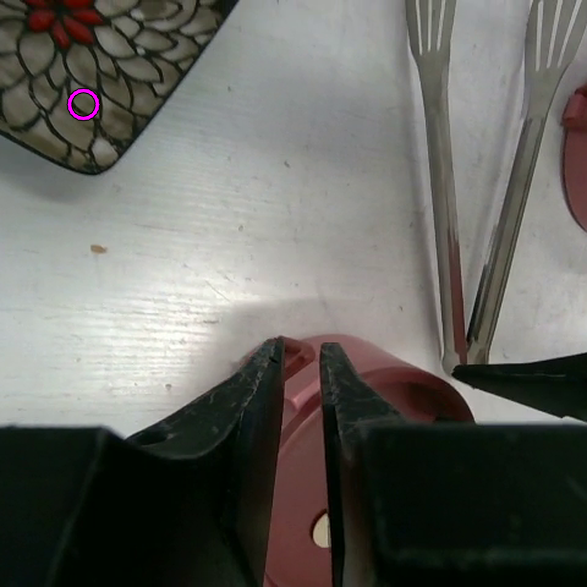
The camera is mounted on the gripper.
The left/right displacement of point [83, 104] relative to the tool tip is 9.3 centimetres left.
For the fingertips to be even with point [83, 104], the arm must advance 10.5 centimetres.
